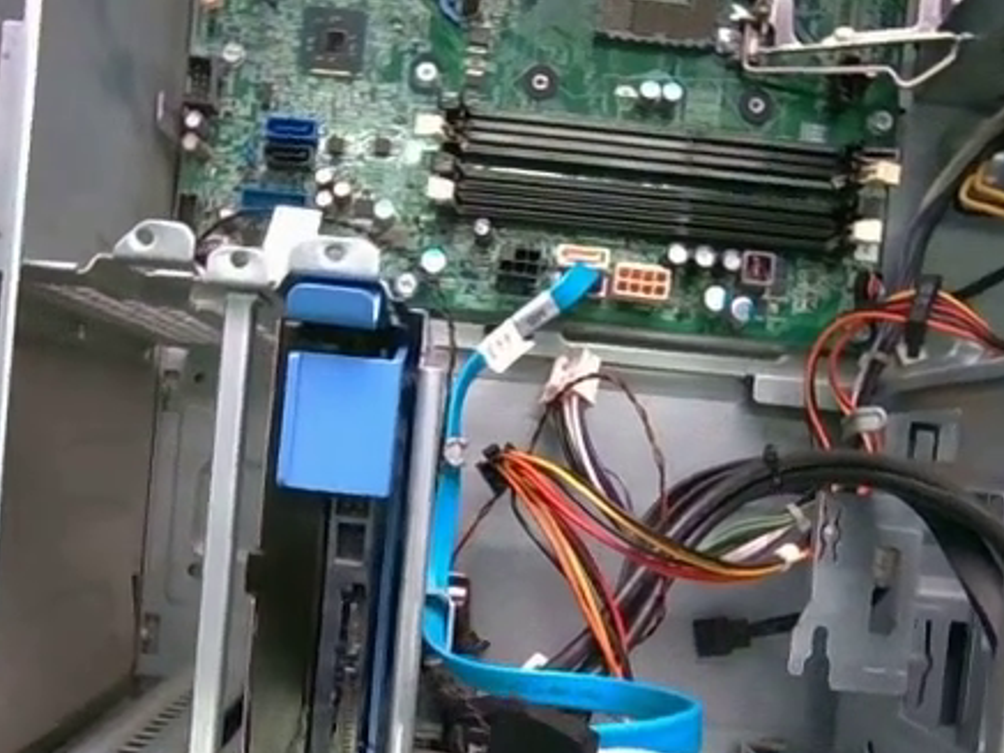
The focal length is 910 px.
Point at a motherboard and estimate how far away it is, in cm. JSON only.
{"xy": [510, 97], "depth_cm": 31.3}
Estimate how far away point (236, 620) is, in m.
0.182
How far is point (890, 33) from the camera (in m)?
0.294
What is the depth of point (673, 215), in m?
0.309
